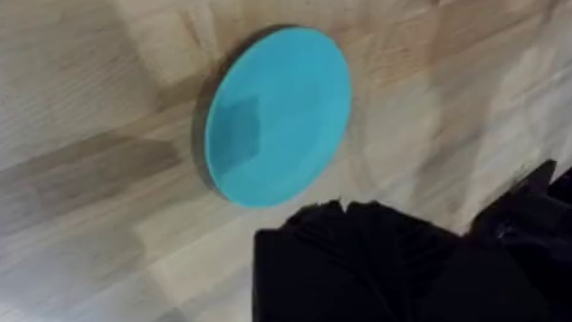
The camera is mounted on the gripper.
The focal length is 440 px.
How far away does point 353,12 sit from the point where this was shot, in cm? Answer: 28.7 cm
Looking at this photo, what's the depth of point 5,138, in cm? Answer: 17.5 cm
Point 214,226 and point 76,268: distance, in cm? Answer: 8.7 cm
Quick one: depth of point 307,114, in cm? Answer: 28.7 cm
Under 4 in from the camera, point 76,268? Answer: no
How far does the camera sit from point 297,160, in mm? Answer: 298 mm
